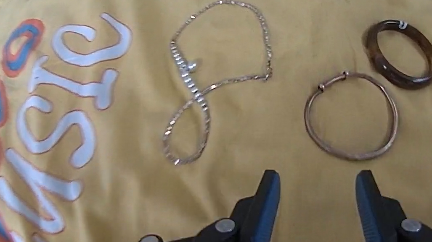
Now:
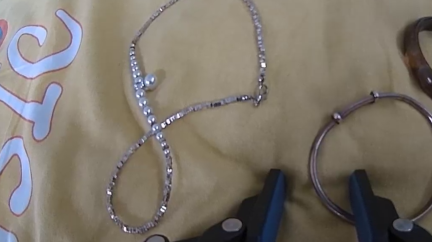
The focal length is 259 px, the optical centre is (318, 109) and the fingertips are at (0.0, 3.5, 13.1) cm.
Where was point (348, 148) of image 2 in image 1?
[328, 107]
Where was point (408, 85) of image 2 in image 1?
[368, 68]
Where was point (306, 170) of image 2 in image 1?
[302, 120]
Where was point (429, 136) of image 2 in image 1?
[384, 103]
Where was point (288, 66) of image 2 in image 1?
[286, 55]
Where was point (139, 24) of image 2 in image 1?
[176, 27]
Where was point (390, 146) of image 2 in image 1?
[357, 107]
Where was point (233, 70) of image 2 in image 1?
[249, 58]
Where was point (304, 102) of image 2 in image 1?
[298, 78]
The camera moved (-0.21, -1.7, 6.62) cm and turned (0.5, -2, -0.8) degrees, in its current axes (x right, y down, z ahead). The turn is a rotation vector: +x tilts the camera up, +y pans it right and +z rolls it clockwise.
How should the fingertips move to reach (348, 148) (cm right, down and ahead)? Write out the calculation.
Same point in image 1: (328, 107)
Lens distortion: small
Corrected for the turn = (328, 107) rotated by (-0.5, 2, 0.8) degrees = (337, 109)
Disparity in y = 109 - 148 = -39 px
Pixels from centre = 109 - 109 = 0 px
Depth = (focal length * move down - pixels from centre * move ahead) / disparity = (259 * (-1.7) - 0 * 6.62) / (-39) = (-440.3 - 0) / (-39) = -440.3 / (-39) = 11.3 cm
Right of the camera = (x - centre x) * depth / focal length = (348 - 318) * 11.3 / 259 = 1.3 cm
Down from the camera = (y - centre y) * depth / focal length = (148 - 109) * 11.3 / 259 = 1.7 cm
From the fingertips = (right, down, depth) - fingertips = (1.3, 1.7, 11.3) - (0.0, 3.5, 13.1) = (1.3, -1.8, -1.8) cm
Between the fingers? no
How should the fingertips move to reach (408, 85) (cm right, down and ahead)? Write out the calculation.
Same point in image 1: (368, 68)
Lens distortion: too large to triangulate
Depth ~ 13.9 cm
Right of the camera ~ 5.1 cm
Down from the camera ~ -1.4 cm
From the fingertips = (right, down, depth) - fingertips = (5.1, -1.4, 13.9) - (0.0, 3.5, 13.1) = (5.1, -4.9, 0.8) cm
Between the fingers? no
